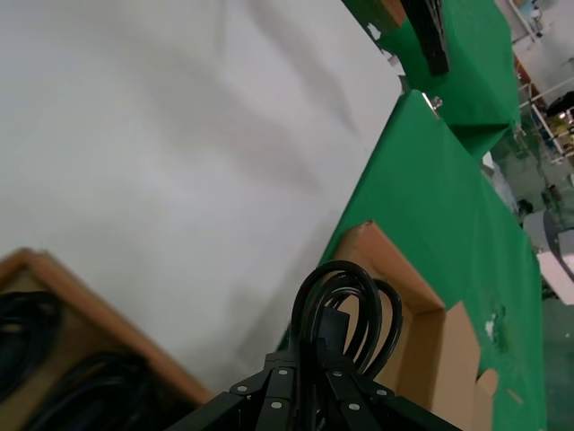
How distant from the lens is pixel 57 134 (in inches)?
11.64

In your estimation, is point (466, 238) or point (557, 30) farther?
point (557, 30)

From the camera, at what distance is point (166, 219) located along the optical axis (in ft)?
1.091

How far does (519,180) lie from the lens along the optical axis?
3.771 m

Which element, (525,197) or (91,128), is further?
(525,197)

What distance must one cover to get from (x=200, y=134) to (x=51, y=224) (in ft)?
0.588

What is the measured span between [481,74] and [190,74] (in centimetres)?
116.4

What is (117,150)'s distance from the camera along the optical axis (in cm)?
32.4

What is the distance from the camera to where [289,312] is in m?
0.387

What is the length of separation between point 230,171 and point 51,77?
0.185m

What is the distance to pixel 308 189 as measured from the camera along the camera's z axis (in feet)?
1.565

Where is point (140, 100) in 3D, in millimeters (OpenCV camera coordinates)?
(-152, -121, 358)

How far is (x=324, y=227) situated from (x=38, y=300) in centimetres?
32.3

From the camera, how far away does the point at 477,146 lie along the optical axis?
1329mm

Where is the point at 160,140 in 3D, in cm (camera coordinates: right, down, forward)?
(-13.0, -7.9, 35.7)

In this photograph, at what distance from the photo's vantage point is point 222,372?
31.7cm

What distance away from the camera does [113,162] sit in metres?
0.318

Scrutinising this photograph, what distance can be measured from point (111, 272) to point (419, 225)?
1.694 ft

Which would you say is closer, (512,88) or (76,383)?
(76,383)

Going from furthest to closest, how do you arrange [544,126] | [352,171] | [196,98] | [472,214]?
[544,126]
[472,214]
[352,171]
[196,98]

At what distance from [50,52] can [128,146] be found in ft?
0.346

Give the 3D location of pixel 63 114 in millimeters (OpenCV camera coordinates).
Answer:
(-197, -90, 304)

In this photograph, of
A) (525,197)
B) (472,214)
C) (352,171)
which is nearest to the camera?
(352,171)
